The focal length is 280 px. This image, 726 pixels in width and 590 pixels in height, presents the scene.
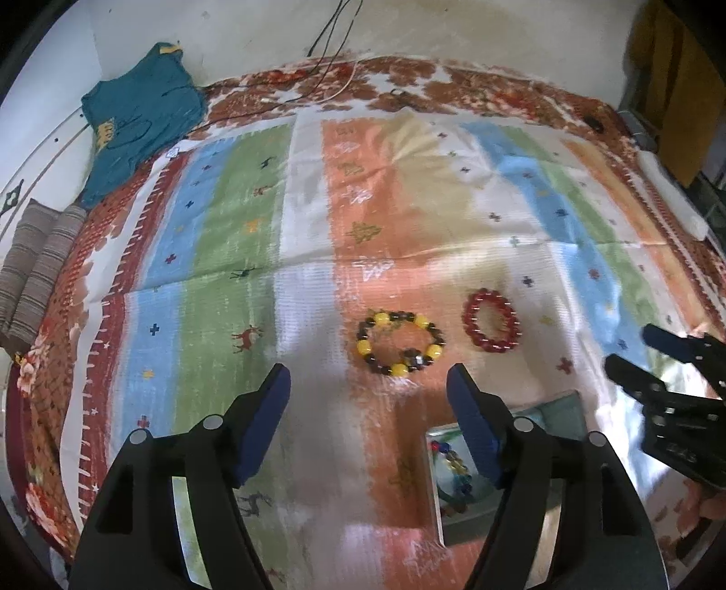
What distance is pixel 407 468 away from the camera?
0.20 metres

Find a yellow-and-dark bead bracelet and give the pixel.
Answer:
[400,341]

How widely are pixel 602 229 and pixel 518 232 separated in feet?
0.77

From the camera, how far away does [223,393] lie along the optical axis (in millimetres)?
230

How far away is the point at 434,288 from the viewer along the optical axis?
30.2 centimetres

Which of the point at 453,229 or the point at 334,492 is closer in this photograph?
the point at 334,492

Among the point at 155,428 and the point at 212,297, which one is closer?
the point at 155,428

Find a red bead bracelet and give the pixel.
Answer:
(491,320)

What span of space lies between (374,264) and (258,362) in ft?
0.52

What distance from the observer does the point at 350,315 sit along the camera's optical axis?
28.0cm

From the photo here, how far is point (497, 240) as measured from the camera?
325 millimetres

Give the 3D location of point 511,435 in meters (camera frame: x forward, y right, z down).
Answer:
(0.070, 0.044, 0.042)

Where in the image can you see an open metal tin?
(443, 513)

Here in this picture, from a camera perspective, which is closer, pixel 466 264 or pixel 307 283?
pixel 307 283

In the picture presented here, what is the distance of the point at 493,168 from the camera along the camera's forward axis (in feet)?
1.41

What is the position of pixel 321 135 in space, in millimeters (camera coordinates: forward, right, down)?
(460, -89, -311)

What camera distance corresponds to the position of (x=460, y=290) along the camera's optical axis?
0.30m

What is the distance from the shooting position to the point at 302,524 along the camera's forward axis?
170mm

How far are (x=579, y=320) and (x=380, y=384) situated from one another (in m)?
0.27

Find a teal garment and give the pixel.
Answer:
[141, 114]

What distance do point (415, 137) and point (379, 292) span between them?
0.35 meters
